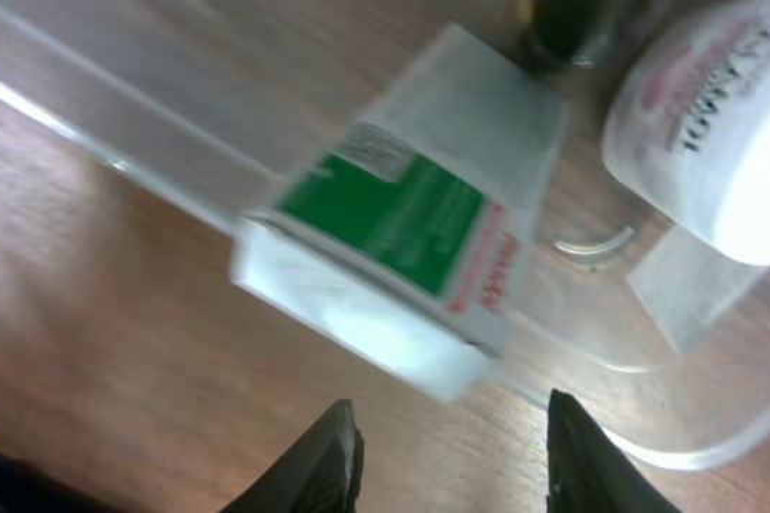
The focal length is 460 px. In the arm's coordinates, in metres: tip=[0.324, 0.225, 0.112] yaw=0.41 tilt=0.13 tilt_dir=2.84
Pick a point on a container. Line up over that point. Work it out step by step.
Container: pixel (200, 94)
Going straight down, the gripper lands at: (460, 241)
Gap right in the picture ~ -0.114 m
Gap up in the picture ~ 0.062 m
Picture right, in the arm's axes = (cos(yaw), sin(yaw)) = (cos(0.41), sin(0.41)) = (0.917, 0.399)
Picture up, in the arm's axes = (-sin(yaw), cos(yaw)) = (-0.399, 0.917)
Move = gap right * picture right + gap up * picture up = -0.114 * (0.917, 0.399) + 0.062 * (-0.399, 0.917) = (-0.129, 0.011) m
New position = tip + move = (0.324, 0.225) + (-0.129, 0.011) = (0.195, 0.236) m
Distance to move = sqrt((-0.129)**2 + 0.011**2) = 0.129 m
Lined up to begin with (within 0.02 m)? 0.129 >= 0.02, so no
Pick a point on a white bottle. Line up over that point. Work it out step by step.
White bottle: pixel (747, 130)
Going straight down, the gripper lands at: (460, 241)
Gap right in the picture ~ 0.061 m
Gap up in the picture ~ 0.058 m
Picture right, in the arm's axes = (cos(yaw), sin(yaw)) = (cos(0.41), sin(0.41)) = (0.917, 0.399)
Picture up, in the arm's axes = (-sin(yaw), cos(yaw)) = (-0.399, 0.917)
Move = gap right * picture right + gap up * picture up = 0.061 * (0.917, 0.399) + 0.058 * (-0.399, 0.917) = (0.033, 0.078) m
New position = tip + move = (0.324, 0.225) + (0.033, 0.078) = (0.357, 0.303) m
Distance to move = sqrt(0.033**2 + 0.078**2) = 0.085 m
Lined up to begin with (within 0.02 m)? 0.085 >= 0.02, so no
